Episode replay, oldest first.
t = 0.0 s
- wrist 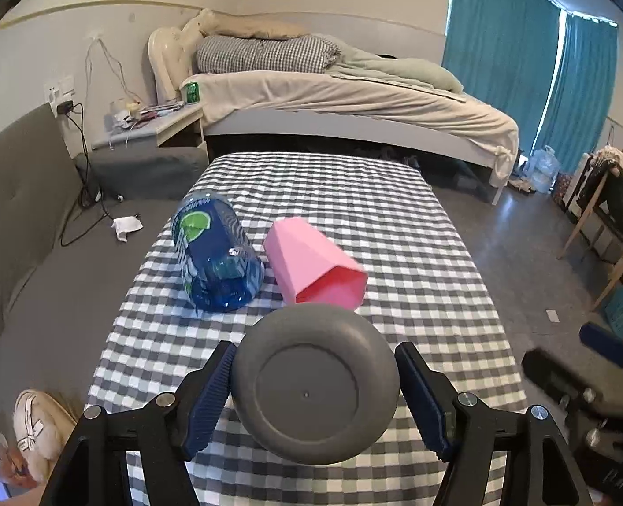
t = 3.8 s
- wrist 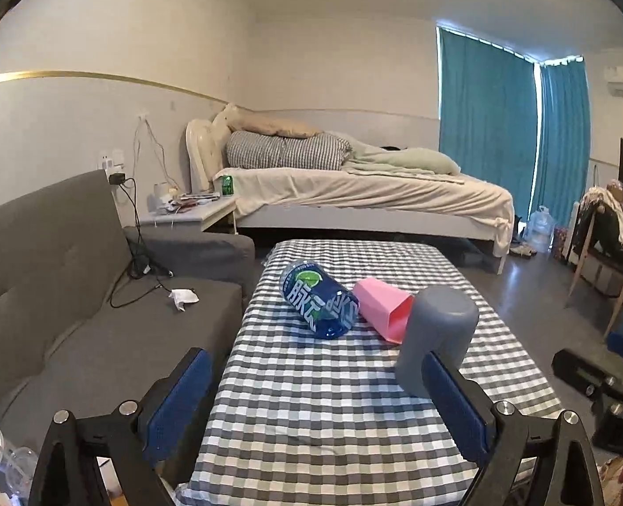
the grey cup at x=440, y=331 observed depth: 20.8 centimeters
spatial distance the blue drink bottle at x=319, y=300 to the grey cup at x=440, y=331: 14.4 centimeters
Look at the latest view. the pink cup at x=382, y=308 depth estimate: 30.9 centimeters
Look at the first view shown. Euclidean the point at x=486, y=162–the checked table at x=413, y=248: 145.5 centimeters
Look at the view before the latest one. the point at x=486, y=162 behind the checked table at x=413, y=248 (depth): 99.0 centimeters
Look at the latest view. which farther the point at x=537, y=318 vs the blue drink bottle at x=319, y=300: the point at x=537, y=318
